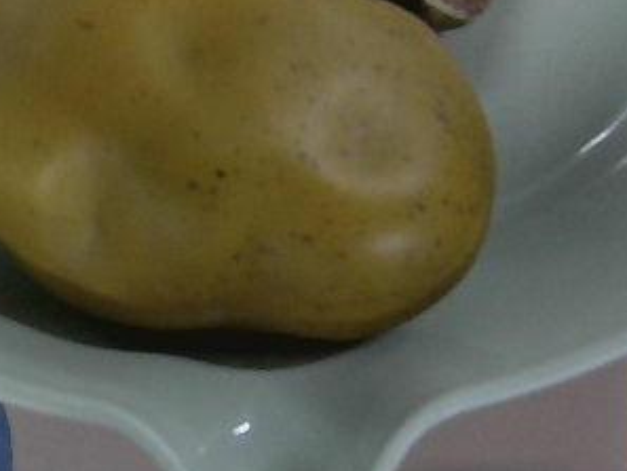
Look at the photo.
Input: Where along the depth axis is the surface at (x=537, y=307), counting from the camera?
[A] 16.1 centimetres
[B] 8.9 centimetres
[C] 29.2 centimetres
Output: [A]
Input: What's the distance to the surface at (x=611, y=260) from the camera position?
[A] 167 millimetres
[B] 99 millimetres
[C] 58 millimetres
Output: [A]
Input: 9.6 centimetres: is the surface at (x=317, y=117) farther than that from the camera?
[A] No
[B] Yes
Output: [B]
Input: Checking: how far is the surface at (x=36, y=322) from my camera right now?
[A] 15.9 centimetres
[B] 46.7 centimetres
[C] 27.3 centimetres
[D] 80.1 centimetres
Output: [A]
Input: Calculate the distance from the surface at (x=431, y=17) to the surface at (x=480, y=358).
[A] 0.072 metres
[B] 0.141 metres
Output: [A]
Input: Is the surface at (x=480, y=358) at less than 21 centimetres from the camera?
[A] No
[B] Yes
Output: [B]
